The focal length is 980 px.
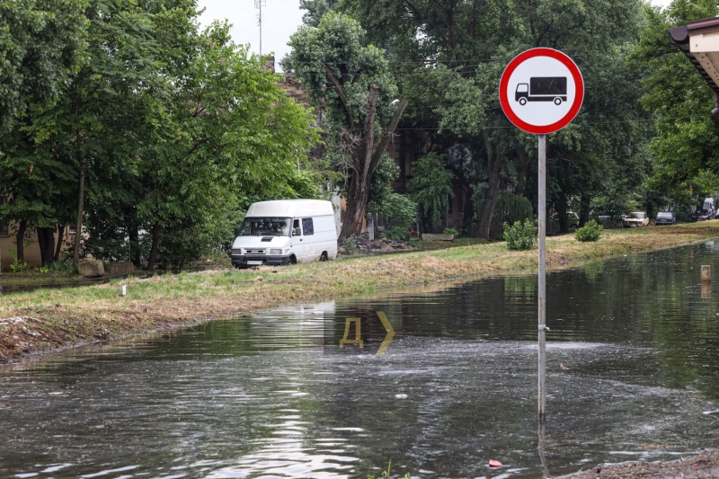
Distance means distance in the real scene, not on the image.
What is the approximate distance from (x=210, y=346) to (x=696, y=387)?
631 cm

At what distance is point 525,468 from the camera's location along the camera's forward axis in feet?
20.6

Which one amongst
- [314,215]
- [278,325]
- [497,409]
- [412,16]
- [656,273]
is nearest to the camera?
[497,409]

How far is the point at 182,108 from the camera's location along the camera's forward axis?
34.4 m

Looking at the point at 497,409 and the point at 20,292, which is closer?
the point at 497,409

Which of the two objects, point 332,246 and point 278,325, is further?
point 332,246

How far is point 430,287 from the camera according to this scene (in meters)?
24.1

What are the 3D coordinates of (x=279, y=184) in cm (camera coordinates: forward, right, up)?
(3597, -297, 202)

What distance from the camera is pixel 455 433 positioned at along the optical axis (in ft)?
23.8

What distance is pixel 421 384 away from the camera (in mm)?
9477

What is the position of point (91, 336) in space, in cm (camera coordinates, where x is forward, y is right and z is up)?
(1389, -382, -138)

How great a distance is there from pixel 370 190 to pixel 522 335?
4098 cm

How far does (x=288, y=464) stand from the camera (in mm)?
6434

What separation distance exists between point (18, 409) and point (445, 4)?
54021 mm

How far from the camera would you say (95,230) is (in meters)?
35.8

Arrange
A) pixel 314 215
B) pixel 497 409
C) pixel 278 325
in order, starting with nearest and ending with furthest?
1. pixel 497 409
2. pixel 278 325
3. pixel 314 215

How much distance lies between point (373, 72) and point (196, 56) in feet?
66.4

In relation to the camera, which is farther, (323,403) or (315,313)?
(315,313)

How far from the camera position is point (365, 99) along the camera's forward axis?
51.1 m

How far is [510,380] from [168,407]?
3368 mm

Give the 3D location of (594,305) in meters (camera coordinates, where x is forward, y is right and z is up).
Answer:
(18.28, 4.41, -1.23)

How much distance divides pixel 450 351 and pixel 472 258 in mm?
21931

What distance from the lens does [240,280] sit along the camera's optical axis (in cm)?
2362
